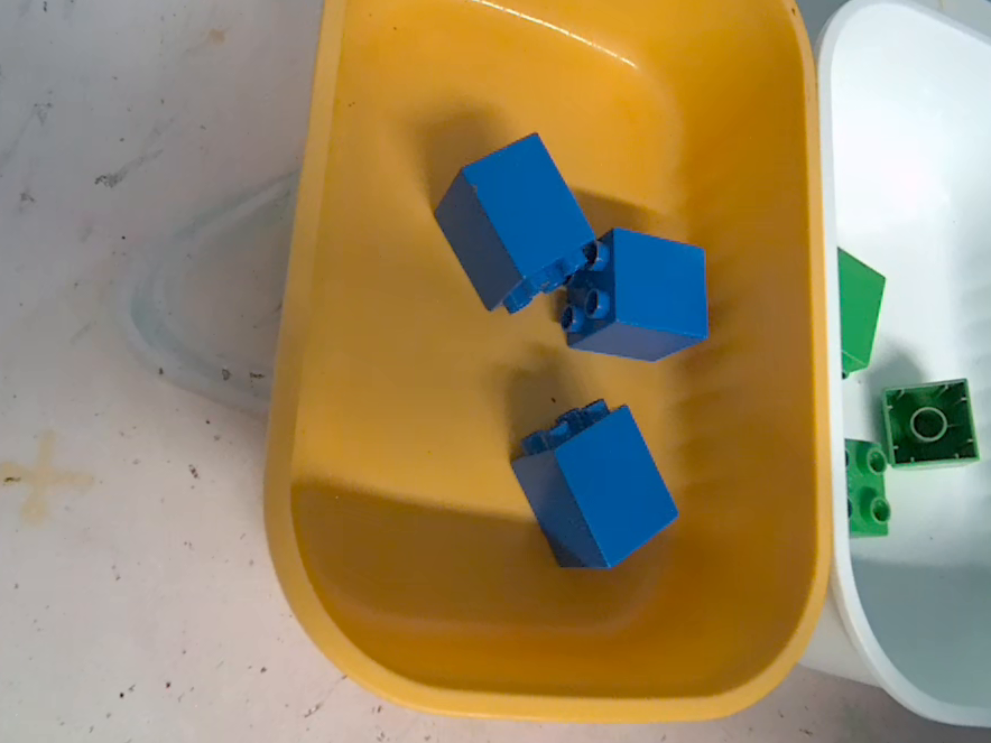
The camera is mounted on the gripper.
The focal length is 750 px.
After spinning the image half a turn, is the green block at (929,410) on the right-hand side?
A. no B. yes
A. no
If a spotlight sweeping sideways lit the green lego at (877,522) first and then the blue lego at (585,471), which way was it moving, left or right?
A. right B. left
B. left
Would a line sliding down from the top of the photo reach the green lego at (877,522) before the green block at (929,410)?
A. yes B. no
B. no
Which half of the photo could you skip when looking for the green block at (929,410), left or right?
A. right B. left
B. left
A tool is carried from the blue lego at (585,471) straight over to the green lego at (877,522). Does it head left or right in the picture?
A. left B. right
B. right
With a dark bar growing down from the image's top, would the green lego at (877,522) stay uncovered longer than the green block at (929,410)?
A. no B. yes
B. yes
